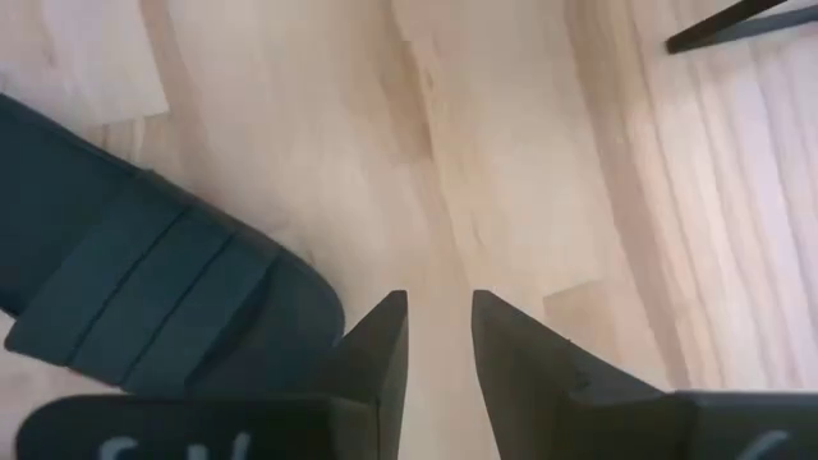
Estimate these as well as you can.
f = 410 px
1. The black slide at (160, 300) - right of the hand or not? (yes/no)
no
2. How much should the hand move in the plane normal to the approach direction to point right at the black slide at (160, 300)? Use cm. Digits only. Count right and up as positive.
-11, -3
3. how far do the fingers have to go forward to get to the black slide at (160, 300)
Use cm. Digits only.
6
